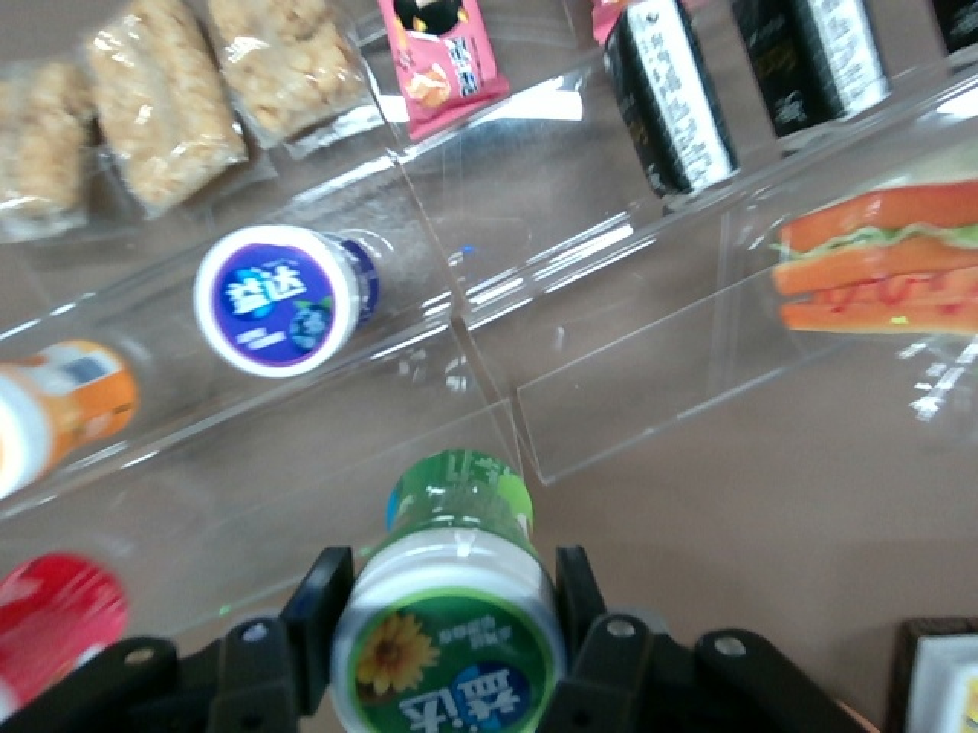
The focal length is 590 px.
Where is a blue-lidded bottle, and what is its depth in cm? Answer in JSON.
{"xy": [278, 300], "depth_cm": 21.0}
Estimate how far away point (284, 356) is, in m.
0.216
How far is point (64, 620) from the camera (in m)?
0.223
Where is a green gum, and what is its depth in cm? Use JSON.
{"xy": [454, 613], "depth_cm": 12.5}
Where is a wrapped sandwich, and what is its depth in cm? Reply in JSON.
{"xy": [887, 260], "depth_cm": 18.9}
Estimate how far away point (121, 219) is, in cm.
36.0
